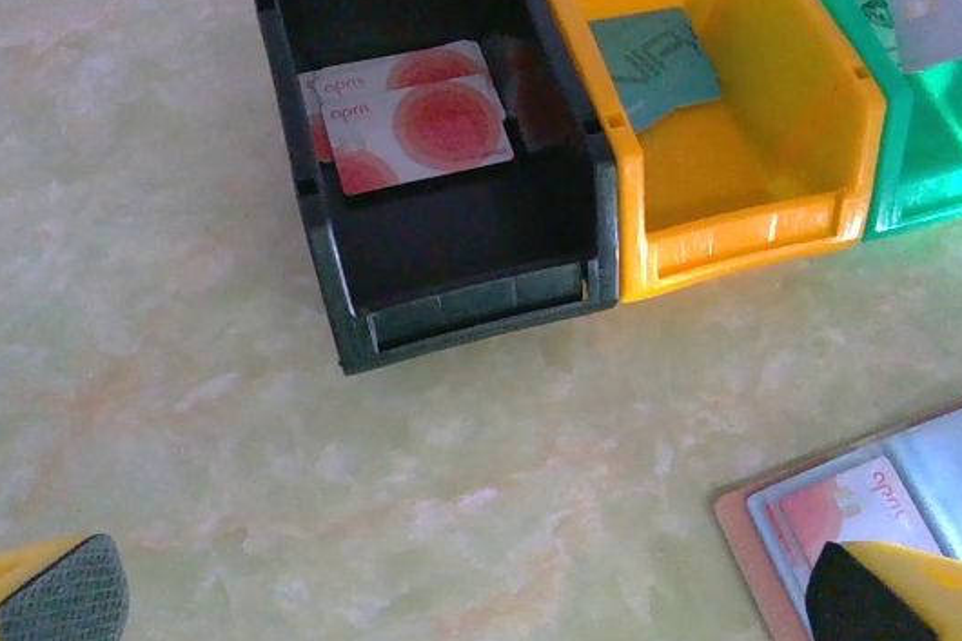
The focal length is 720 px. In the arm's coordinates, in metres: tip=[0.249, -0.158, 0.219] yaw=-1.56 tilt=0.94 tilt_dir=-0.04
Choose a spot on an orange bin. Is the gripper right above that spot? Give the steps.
Orange bin: at (750, 218)
Spot straight below the gripper: (427, 596)
Gap right in the image ~ 0.132 m
Gap up in the image ~ 0.152 m
Image right, in the arm's axes = (cos(yaw), sin(yaw)) = (cos(-1.56), sin(-1.56)) = (0.011, -1.000)
Image up, in the arm's axes = (-sin(yaw), cos(yaw)) = (1.000, 0.011)
Move = gap right * image right + gap up * image up = 0.132 * (0.011, -1.000) + 0.152 * (1.000, 0.011) = (0.153, -0.130) m
New position = tip + move = (0.249, -0.158) + (0.153, -0.130) = (0.402, -0.288) m
Distance to move = sqrt(0.153**2 + (-0.130)**2) = 0.201 m
Lined up (within 0.02 m)? 0.201 >= 0.02, so no
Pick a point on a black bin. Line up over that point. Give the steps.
Black bin: at (460, 300)
Spot straight below the gripper: (427, 596)
Gap right in the image ~ 0.008 m
Gap up in the image ~ 0.109 m
Image right, in the arm's axes = (cos(yaw), sin(yaw)) = (cos(-1.56), sin(-1.56)) = (0.011, -1.000)
Image up, in the arm's axes = (-sin(yaw), cos(yaw)) = (1.000, 0.011)
Move = gap right * image right + gap up * image up = 0.008 * (0.011, -1.000) + 0.109 * (1.000, 0.011) = (0.109, -0.007) m
New position = tip + move = (0.249, -0.158) + (0.109, -0.007) = (0.358, -0.165) m
Distance to move = sqrt(0.109**2 + (-0.007)**2) = 0.109 m
Lined up before the move (within 0.02 m)? 0.109 >= 0.02, so no
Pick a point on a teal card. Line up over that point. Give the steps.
Teal card: at (659, 64)
Spot straight below the gripper: (427, 596)
Gap right in the image ~ 0.114 m
Gap up in the image ~ 0.266 m
Image right, in the arm's axes = (cos(yaw), sin(yaw)) = (cos(-1.56), sin(-1.56)) = (0.011, -1.000)
Image up, in the arm's axes = (-sin(yaw), cos(yaw)) = (1.000, 0.011)
Move = gap right * image right + gap up * image up = 0.114 * (0.011, -1.000) + 0.266 * (1.000, 0.011) = (0.267, -0.111) m
New position = tip + move = (0.249, -0.158) + (0.267, -0.111) = (0.516, -0.269) m
Distance to move = sqrt(0.267**2 + (-0.111)**2) = 0.289 m
Lined up before the move (within 0.02 m)? 0.289 >= 0.02, so no
